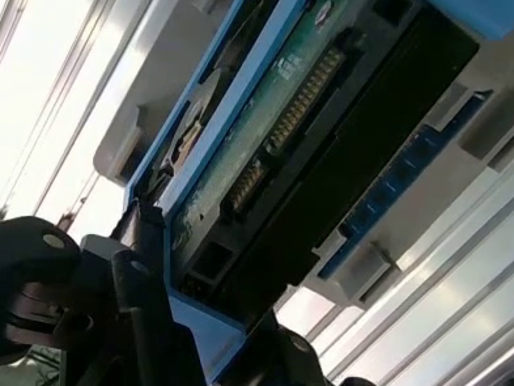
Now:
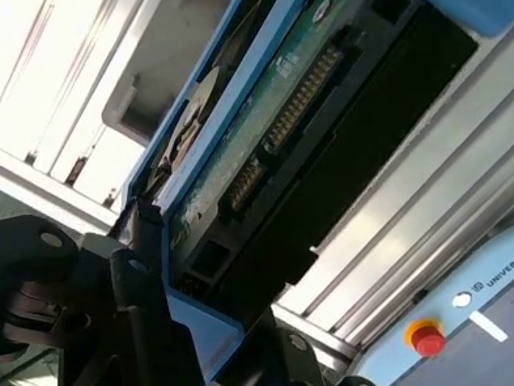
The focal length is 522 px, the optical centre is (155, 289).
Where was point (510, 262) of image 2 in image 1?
out of view
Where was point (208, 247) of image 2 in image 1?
moved
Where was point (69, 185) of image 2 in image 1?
hidden
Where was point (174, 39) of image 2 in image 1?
[197, 55]
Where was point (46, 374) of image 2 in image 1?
out of view
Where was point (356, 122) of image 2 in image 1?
moved
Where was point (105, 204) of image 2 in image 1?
hidden
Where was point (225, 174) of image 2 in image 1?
moved
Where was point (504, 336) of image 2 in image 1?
out of view
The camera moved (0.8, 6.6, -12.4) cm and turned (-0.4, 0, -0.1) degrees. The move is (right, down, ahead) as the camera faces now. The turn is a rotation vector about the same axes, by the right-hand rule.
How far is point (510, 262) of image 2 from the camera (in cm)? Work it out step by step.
In image 1: out of view, so can't triangulate
Depth ≈ 47.6 cm
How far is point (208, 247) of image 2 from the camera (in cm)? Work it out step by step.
In image 1: it moved, so can't triangulate
Depth ≈ 12.7 cm
